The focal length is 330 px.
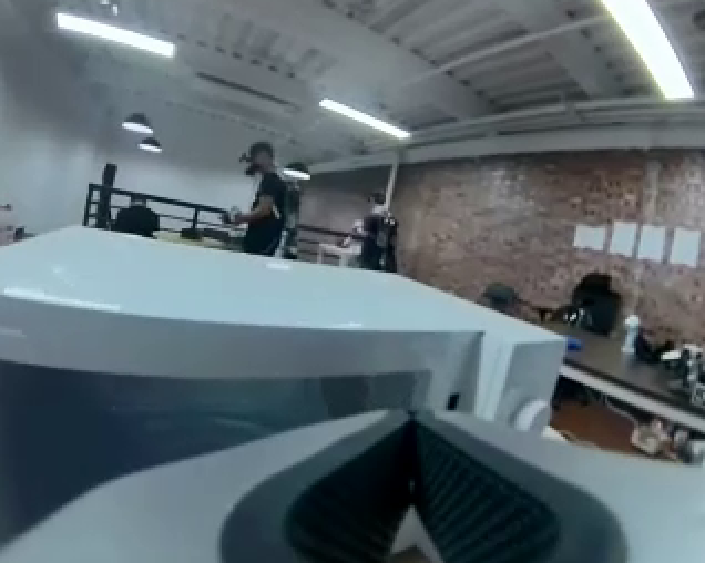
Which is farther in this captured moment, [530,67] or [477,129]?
[477,129]

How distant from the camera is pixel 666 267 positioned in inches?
76.51

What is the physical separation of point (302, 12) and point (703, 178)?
3.54 metres

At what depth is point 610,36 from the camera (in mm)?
1605

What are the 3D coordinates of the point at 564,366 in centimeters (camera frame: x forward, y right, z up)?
(105.4, 76.2, -33.0)

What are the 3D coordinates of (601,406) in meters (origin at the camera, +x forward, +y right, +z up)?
(2.159, 1.957, -1.064)

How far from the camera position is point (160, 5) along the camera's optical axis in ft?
8.15

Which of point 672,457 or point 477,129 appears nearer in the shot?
point 672,457

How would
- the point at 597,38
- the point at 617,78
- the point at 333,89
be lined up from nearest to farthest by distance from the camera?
the point at 597,38 → the point at 617,78 → the point at 333,89

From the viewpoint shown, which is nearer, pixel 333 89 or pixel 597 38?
pixel 597 38

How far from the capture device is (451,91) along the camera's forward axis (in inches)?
120.01

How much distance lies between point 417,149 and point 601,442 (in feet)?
14.18

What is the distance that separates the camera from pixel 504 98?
315.2 centimetres

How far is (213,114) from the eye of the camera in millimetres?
4569

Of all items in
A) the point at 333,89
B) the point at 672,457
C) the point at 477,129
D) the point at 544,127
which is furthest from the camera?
the point at 333,89

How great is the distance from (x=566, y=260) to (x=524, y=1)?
223.7 centimetres

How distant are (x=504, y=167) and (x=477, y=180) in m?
0.40

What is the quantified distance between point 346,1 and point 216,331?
303.1 cm

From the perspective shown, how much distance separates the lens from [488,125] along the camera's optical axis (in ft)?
10.46

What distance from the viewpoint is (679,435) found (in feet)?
4.65

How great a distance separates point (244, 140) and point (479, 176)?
3.60m

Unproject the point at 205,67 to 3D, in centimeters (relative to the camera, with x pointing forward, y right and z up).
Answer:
(353.3, -191.3, 260.1)

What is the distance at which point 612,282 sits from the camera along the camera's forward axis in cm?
232.4
